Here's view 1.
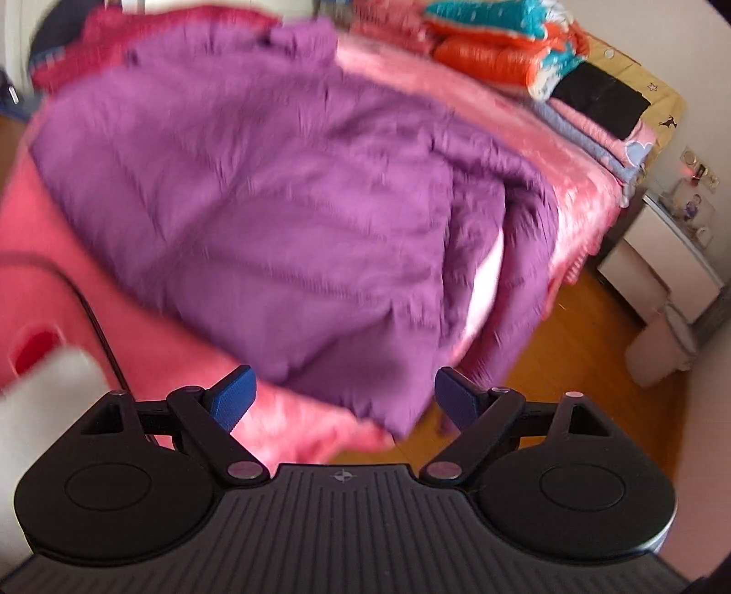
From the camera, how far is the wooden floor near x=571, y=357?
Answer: 93.8 centimeters
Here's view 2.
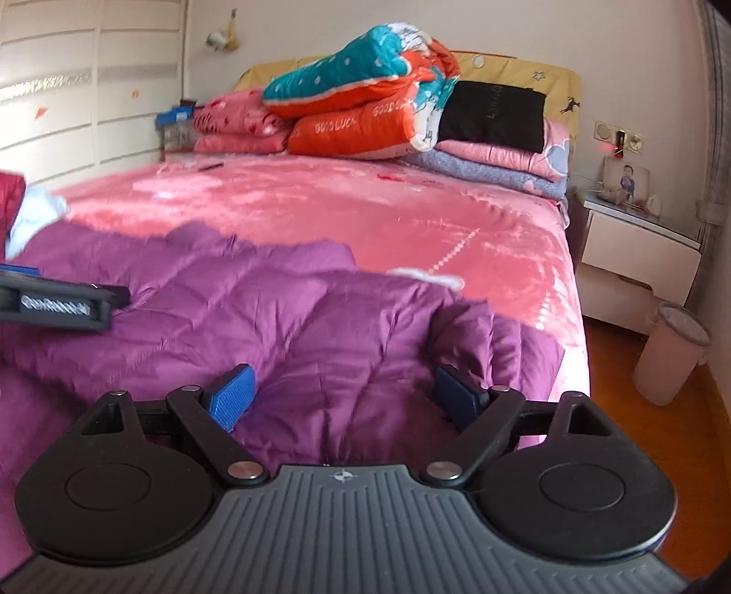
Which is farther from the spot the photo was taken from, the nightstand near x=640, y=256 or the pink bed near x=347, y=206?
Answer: the nightstand
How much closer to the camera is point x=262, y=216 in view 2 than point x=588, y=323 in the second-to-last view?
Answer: 53.7 centimeters
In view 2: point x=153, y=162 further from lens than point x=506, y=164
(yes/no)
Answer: yes
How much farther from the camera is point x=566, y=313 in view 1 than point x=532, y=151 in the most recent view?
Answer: 18.4 centimeters
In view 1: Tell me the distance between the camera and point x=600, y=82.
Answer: 90.3 centimeters
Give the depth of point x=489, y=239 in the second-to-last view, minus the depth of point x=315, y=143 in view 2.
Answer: -82.9 centimeters
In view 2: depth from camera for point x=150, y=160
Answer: 209.1 centimeters
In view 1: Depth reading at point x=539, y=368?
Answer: 88.2 centimeters
